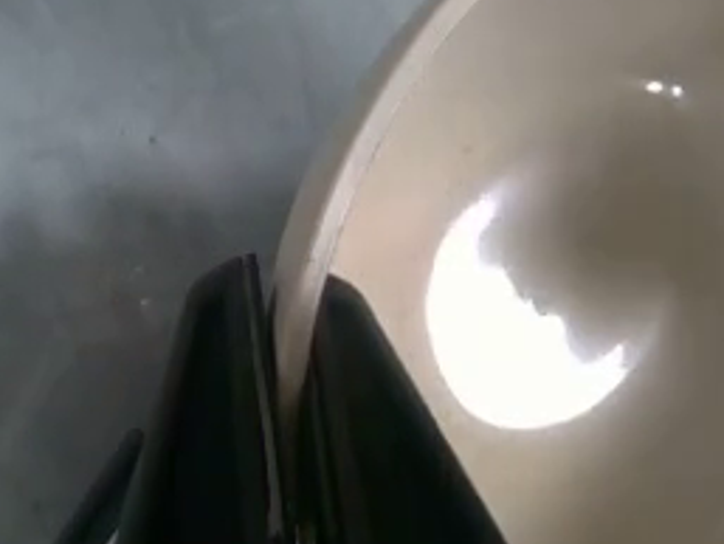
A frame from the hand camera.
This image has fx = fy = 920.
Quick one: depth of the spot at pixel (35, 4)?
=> 59.4 centimeters
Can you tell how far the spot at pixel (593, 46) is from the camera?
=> 15.2 centimeters
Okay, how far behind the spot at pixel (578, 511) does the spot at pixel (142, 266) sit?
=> 46.8 centimeters
